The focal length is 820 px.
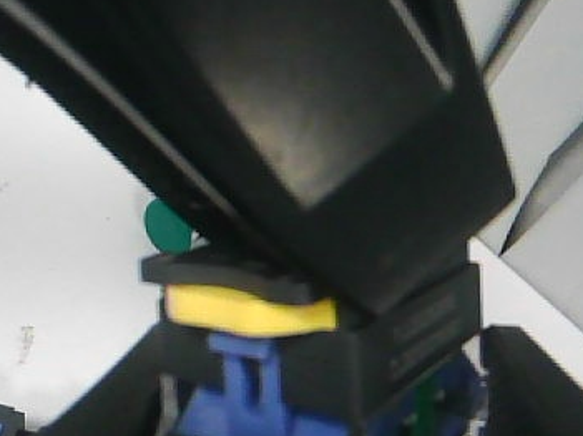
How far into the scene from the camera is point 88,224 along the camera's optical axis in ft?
1.677

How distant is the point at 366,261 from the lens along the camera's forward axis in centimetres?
8.4

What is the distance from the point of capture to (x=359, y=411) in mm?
86

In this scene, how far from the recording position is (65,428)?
0.086 metres

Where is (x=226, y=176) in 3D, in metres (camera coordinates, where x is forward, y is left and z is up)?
(0.072, 0.006, 0.004)

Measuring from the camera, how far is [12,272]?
475 mm

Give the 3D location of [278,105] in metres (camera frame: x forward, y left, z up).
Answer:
(0.070, 0.001, 0.010)

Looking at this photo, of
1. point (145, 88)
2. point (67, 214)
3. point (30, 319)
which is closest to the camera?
point (145, 88)

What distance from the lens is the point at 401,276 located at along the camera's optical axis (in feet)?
0.289

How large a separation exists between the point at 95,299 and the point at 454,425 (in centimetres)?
40.9

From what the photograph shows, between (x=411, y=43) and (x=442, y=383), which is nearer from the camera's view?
(x=411, y=43)

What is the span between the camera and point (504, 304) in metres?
0.585

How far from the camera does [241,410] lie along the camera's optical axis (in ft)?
0.291

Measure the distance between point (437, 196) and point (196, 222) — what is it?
2.7 centimetres

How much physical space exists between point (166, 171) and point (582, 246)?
511mm

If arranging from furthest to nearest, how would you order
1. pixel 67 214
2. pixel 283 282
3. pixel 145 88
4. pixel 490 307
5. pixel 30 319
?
pixel 490 307 → pixel 67 214 → pixel 30 319 → pixel 283 282 → pixel 145 88

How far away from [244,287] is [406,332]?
0.019 m

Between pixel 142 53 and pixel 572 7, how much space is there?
43.6 cm

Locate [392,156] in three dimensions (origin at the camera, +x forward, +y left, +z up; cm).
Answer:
(8.0, -1.0, 0.6)

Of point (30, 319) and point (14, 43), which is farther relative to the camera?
point (30, 319)

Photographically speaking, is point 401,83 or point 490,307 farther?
point 490,307

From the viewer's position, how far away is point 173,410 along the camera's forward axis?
0.096m

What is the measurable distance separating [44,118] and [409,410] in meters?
0.505
